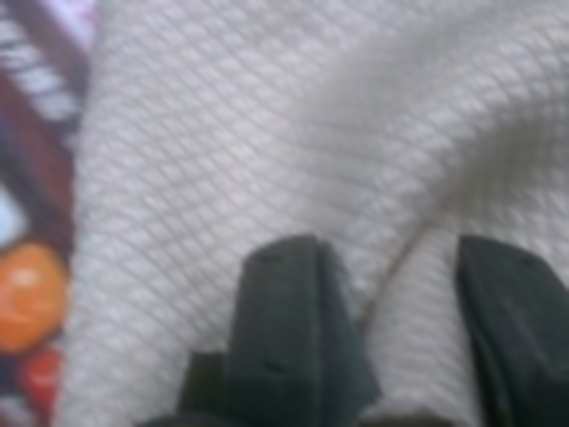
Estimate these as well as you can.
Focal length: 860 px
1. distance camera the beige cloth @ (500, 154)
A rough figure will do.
0.10 m
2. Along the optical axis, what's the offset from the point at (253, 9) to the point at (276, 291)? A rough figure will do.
-0.03 m
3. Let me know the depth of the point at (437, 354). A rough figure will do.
0.08 m
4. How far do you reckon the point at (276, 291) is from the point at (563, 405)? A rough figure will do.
0.03 m
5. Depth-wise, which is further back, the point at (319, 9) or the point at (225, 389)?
The point at (319, 9)
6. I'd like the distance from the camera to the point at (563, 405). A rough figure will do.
0.07 m
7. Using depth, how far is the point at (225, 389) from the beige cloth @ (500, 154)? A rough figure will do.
0.04 m
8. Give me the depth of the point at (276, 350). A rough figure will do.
0.07 m
